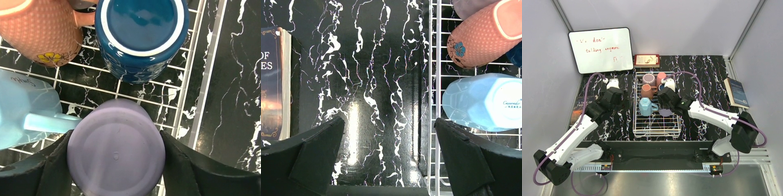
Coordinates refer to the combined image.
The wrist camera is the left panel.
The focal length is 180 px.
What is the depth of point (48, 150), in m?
0.10
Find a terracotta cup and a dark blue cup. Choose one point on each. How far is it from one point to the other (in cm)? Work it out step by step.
Terracotta cup: at (36, 32), depth ≈ 15.5 cm
Dark blue cup: at (142, 32), depth ≈ 15.2 cm
Offset in the image plane ≈ 9.2 cm
Depth offset = 15.5 - 15.2 = 0.3 cm
Distance = √(offset in the image plane² + depth offset²) = √(9.2² + 0.3²) = 9.2 cm
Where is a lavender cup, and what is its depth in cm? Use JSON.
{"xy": [116, 158], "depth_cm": 10.9}
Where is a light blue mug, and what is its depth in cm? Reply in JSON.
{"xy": [4, 110], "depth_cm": 13.6}
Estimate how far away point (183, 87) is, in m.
0.28
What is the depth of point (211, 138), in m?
0.28
